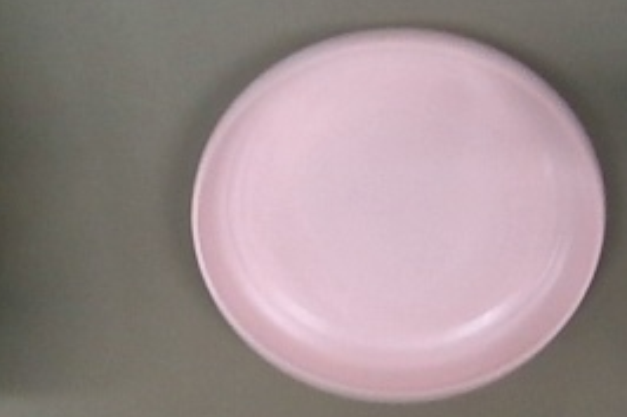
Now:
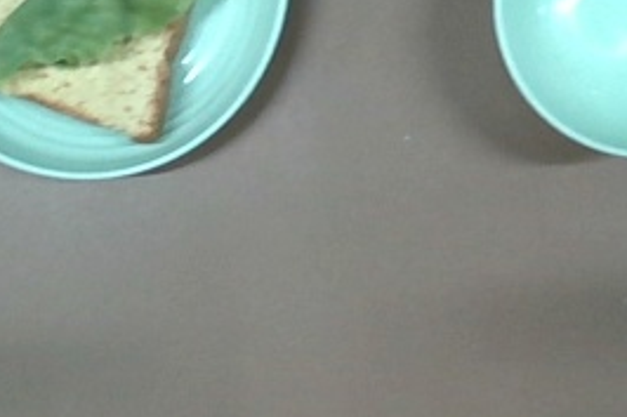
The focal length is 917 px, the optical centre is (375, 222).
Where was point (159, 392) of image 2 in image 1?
out of view
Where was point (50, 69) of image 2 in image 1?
out of view
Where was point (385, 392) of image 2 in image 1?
out of view
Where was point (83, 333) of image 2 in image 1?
out of view
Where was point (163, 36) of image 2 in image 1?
out of view
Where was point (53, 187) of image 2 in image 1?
out of view
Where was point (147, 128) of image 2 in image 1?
out of view
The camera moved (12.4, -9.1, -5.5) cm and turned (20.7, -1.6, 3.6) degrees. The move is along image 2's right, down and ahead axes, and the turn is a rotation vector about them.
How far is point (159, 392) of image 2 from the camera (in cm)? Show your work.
In image 1: out of view, so can't triangulate
Depth by eye: about 47.1 cm
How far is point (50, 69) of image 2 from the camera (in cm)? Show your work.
In image 1: out of view, so can't triangulate
Depth by eye: about 42.9 cm
